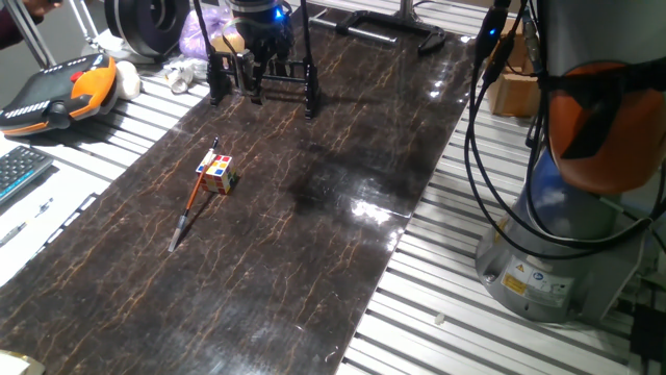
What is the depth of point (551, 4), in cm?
47.2
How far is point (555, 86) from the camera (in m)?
0.491
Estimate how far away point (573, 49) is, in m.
0.464
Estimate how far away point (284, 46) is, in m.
0.796
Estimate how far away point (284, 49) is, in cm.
80.0
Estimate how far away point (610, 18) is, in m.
0.433
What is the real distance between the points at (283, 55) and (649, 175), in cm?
57.5
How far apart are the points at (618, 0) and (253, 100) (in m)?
0.533
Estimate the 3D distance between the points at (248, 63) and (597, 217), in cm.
51.5
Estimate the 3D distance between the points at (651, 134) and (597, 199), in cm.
8.3
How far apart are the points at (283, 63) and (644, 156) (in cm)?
57.0
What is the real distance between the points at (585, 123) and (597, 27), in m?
0.090
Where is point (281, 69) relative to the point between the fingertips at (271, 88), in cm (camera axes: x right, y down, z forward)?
1.6, -3.7, 1.7
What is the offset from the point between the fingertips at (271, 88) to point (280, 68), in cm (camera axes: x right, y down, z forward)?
1.4, -3.9, 1.7
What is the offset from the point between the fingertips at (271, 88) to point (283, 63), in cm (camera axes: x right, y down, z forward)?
2.1, -4.5, 0.4
